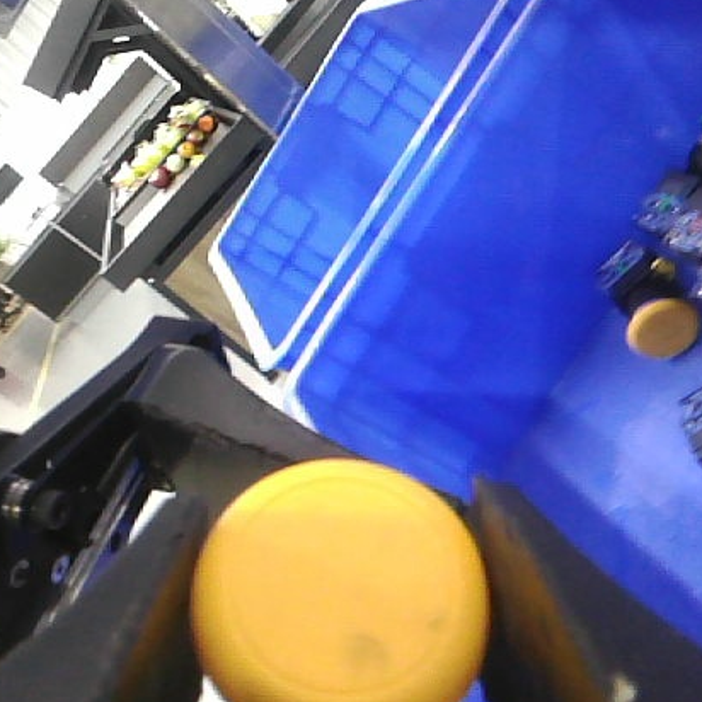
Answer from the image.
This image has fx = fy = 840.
Q1. Where would the blue crate at (467, 355) land, top or bottom, once the image is given a quarter-turn clockwise?
A1. bottom

Q2. Would the horizontal pixel coordinate of the centre be smaller than that of the blue crate at (467, 355)?
A2. yes

